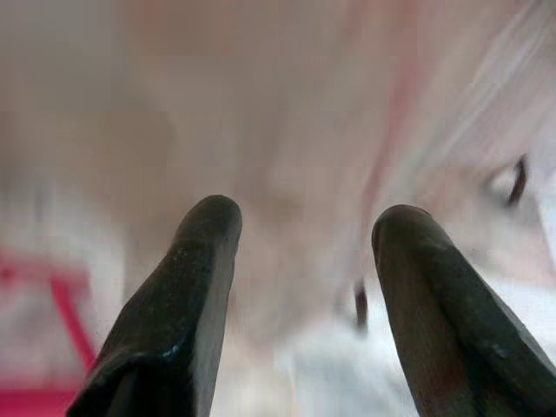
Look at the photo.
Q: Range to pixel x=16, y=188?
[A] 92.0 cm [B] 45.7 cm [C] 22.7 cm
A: [A] 92.0 cm
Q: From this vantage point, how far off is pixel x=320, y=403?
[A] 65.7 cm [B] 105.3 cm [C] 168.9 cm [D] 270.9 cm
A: [A] 65.7 cm
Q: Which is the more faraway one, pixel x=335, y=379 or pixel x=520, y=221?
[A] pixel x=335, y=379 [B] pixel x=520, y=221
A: [B] pixel x=520, y=221
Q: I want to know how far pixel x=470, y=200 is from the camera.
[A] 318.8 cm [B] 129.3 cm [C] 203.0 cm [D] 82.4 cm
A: [D] 82.4 cm
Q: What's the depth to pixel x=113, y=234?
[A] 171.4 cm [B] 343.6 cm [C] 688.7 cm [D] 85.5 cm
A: [D] 85.5 cm
